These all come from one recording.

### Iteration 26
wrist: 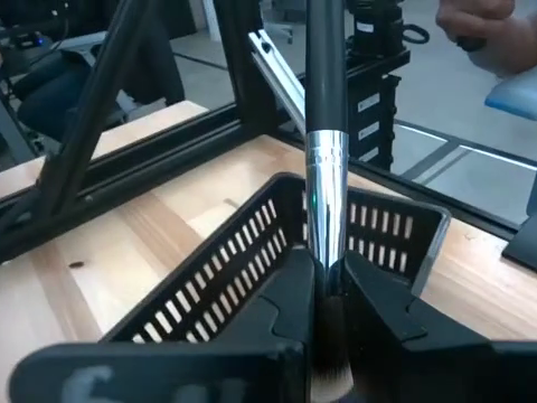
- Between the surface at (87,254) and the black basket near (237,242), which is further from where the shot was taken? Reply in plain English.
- That's the surface at (87,254).

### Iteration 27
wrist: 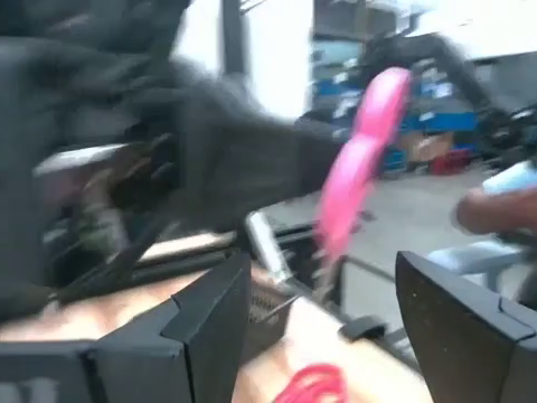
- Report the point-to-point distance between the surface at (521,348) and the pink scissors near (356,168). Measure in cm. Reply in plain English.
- Approximately 8.1 cm.
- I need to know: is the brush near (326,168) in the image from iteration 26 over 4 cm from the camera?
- yep
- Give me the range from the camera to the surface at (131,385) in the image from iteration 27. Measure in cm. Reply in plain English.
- Its depth is about 4.2 cm.
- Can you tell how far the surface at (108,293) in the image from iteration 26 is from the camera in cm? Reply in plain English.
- Looks like 25.6 cm.
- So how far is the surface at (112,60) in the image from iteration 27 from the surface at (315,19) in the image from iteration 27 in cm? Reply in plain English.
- 498.0 cm
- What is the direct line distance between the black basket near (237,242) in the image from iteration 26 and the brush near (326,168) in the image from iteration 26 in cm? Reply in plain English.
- Around 13.1 cm.
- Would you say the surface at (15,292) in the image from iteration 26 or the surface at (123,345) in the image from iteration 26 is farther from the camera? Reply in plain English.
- That would be the surface at (15,292) in the image from iteration 26.
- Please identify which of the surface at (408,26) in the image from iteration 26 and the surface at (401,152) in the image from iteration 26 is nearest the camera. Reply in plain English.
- The surface at (408,26) in the image from iteration 26, I think.
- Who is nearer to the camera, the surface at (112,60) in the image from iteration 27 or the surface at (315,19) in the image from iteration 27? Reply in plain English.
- The surface at (112,60) in the image from iteration 27 sits closer.
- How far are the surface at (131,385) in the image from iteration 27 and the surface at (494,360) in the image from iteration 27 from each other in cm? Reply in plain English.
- The distance is about 5.9 cm.
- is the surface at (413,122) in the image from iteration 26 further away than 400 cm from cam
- nope
